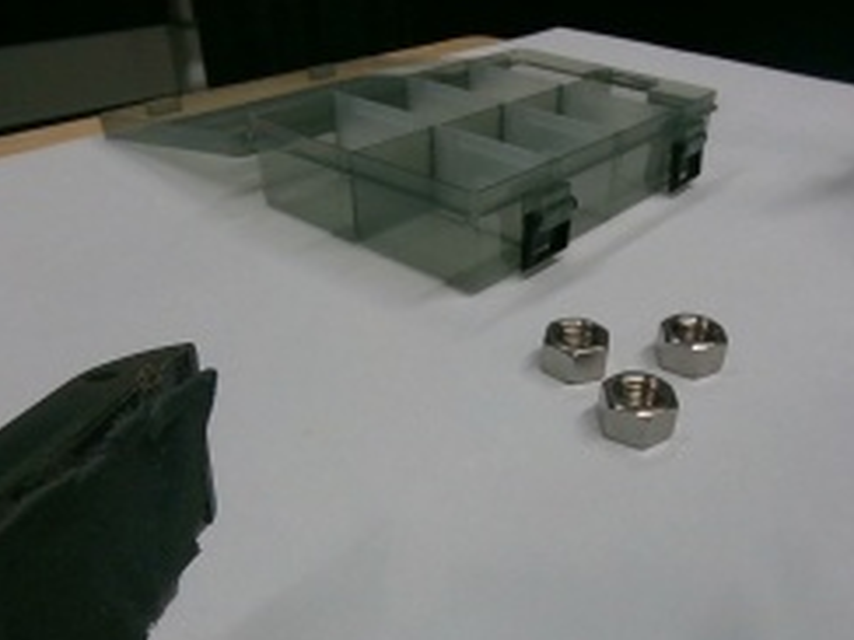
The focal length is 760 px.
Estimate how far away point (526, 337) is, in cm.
26.5
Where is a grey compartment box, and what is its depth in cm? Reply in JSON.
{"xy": [463, 162], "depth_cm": 32.3}
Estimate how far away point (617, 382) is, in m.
0.226
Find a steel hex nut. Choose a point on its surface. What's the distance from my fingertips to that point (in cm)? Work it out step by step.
Where the fingertips would meet: at (580, 393), depth ~ 11.2 cm
Steel hex nut: at (575, 340), depth ~ 25.2 cm
Forward = object depth - fingertip depth = 25.2 - 11.2 = 14.0 cm
Right of the fingertips ~ 1.2 cm
Down from the fingertips ~ -0.9 cm
Distance = sqrt(forward**2 + right**2 + down**2) = sqrt(14.0**2 + 1.2**2 + (-0.9)**2) = 14.1 cm
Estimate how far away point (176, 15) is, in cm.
167.6
